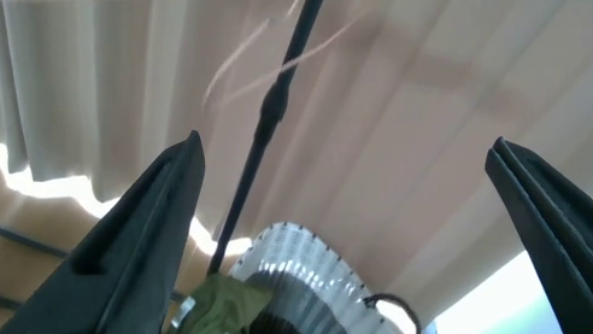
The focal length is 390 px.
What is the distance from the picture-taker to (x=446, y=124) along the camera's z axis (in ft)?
3.043

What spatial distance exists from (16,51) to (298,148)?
67.4 cm

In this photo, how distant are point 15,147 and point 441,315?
1.304m

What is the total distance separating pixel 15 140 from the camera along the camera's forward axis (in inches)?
41.96

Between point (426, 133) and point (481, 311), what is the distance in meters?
0.510

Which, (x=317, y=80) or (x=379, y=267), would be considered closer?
(x=317, y=80)

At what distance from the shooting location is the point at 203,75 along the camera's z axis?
0.900 m

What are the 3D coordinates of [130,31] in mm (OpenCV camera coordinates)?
(-350, -286, 846)

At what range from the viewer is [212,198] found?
1168 mm

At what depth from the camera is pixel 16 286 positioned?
3.143 feet

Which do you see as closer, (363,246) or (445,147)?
(445,147)

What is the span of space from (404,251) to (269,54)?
0.740m

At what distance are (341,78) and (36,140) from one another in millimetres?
818

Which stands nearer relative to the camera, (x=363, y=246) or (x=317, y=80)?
(x=317, y=80)

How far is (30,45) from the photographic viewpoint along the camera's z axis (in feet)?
2.910

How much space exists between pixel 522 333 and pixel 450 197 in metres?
0.378

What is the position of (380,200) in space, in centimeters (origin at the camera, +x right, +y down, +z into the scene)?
(24.3, 9.7, 112.3)

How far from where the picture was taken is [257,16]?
79.5 cm

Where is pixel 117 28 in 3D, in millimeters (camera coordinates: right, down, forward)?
(-376, -293, 843)

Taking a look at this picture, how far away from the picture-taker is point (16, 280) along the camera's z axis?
968mm

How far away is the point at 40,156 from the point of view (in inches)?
42.74
